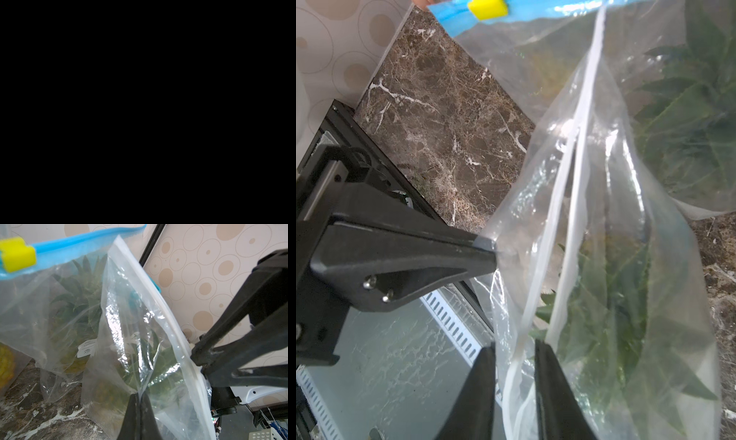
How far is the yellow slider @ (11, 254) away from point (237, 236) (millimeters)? About 738 mm
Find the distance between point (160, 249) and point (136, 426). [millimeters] About 884 mm
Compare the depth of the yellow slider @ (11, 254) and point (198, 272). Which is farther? Point (198, 272)
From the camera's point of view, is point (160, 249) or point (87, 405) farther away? Point (160, 249)
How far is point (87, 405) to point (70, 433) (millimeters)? About 54 mm
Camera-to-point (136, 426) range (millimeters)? About 65 mm
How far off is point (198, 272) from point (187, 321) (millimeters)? About 252 mm
